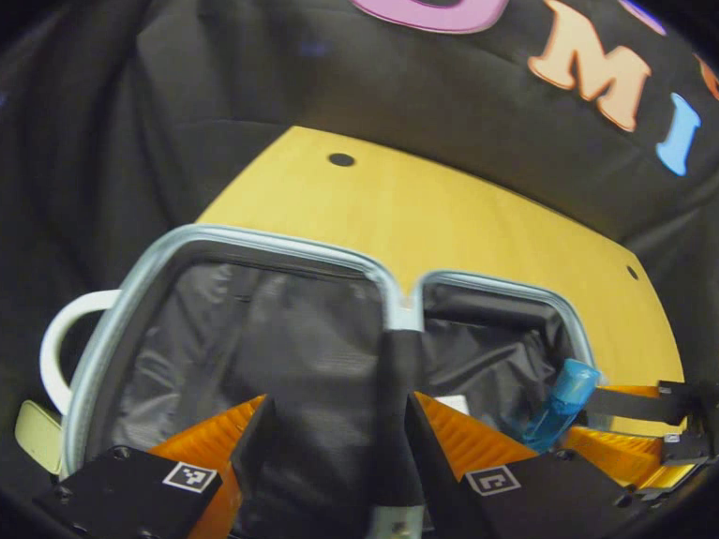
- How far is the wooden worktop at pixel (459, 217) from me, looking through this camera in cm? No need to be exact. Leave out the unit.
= 51
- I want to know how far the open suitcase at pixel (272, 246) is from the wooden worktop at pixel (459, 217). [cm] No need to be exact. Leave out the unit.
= 36
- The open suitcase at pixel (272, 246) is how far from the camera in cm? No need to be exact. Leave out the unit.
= 27
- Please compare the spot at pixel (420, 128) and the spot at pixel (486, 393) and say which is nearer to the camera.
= spot at pixel (486, 393)
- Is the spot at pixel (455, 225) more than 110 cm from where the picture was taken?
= no
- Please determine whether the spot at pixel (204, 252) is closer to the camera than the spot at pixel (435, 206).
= yes
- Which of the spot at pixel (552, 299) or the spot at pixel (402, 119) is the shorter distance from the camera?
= spot at pixel (552, 299)
